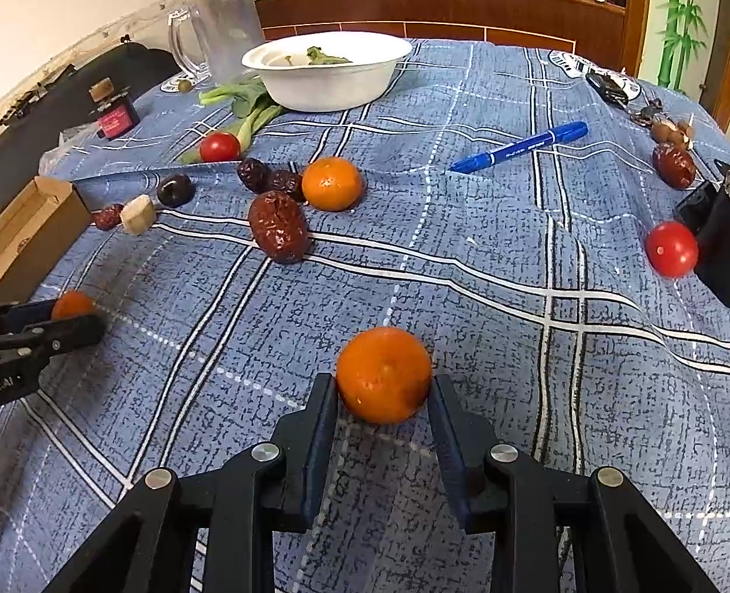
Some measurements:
Q: What's the depth to the blue checked tabletop at pixel [501, 331]?
A: 13.9 cm
Q: Measure the straight-line distance from the blue checked tabletop at pixel [501, 331] to point [412, 193].
A: 10.0 cm
Q: So how far is point [126, 513] from point [141, 24]?
A: 177.7 cm
Q: how far is it point [348, 108] to point [103, 369]
A: 26.8 cm
Q: Estimate depth: point [126, 513].
A: 5.0 cm
